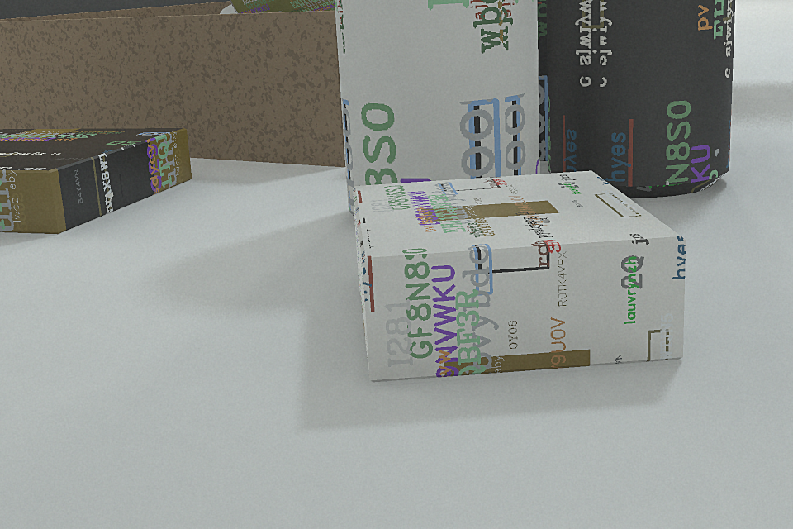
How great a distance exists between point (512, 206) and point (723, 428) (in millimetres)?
89

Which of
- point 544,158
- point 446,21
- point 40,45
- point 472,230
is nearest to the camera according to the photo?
point 472,230

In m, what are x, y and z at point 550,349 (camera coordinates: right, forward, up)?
(0.036, 0.239, -0.020)

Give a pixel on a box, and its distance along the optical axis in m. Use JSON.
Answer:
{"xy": [514, 276], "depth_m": 0.234}

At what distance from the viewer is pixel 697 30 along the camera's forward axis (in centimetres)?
38.8

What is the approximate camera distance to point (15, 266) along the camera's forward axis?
358 mm

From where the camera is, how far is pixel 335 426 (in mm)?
217

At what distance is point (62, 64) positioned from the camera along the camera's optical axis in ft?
1.954

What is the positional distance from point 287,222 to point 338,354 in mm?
149

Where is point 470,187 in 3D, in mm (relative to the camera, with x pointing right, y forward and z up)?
(21, 299, 22)

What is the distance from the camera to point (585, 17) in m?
0.394

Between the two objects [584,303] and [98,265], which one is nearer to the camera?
[584,303]

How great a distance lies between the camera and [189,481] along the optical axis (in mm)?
196

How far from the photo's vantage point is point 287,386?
0.786 feet

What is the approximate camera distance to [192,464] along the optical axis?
20.3 cm

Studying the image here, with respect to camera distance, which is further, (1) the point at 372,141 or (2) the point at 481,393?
(1) the point at 372,141

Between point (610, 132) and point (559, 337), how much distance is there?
0.181 meters

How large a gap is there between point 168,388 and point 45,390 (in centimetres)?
3.0
